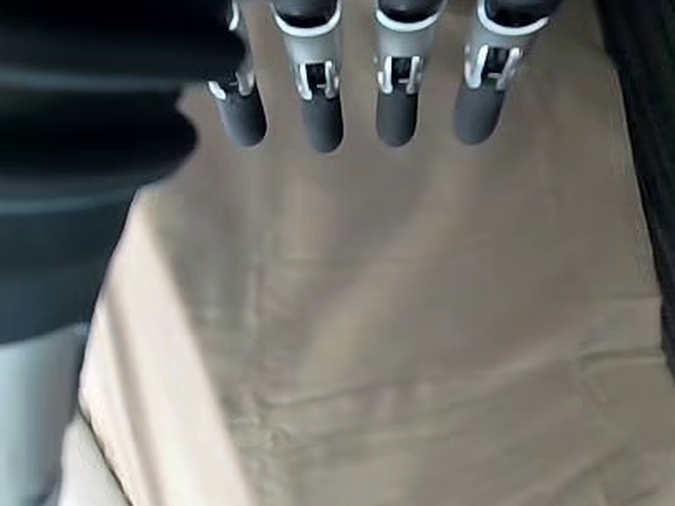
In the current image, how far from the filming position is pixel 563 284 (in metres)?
0.444

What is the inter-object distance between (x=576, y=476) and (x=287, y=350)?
25.1cm

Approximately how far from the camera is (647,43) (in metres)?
0.616

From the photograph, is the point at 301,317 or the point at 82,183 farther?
the point at 301,317

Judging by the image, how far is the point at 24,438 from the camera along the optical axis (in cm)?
7.9

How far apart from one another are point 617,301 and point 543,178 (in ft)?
0.433

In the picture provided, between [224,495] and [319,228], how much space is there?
0.172m

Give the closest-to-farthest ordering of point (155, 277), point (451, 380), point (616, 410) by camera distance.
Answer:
point (155, 277), point (451, 380), point (616, 410)

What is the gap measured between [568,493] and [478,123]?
0.355 m

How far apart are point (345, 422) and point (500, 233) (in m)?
0.191

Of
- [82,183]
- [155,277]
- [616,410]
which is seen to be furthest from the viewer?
[616,410]

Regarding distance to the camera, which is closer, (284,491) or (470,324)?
(284,491)

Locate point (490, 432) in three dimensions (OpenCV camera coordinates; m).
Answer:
(0.108, 0.127, 0.384)

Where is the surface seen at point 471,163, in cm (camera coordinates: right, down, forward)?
(10.5, -7.0, 41.1)

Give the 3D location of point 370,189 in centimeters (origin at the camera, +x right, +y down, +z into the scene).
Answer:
(2.3, -4.4, 36.6)

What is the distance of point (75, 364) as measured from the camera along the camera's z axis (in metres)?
0.080

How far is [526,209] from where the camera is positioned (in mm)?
435

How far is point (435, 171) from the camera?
15.44 inches

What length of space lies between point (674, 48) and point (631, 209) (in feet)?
0.754

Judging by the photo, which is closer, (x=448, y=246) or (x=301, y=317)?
(x=301, y=317)

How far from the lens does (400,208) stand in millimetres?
375

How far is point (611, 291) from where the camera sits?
18.76 inches

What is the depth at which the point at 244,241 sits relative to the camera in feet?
1.075
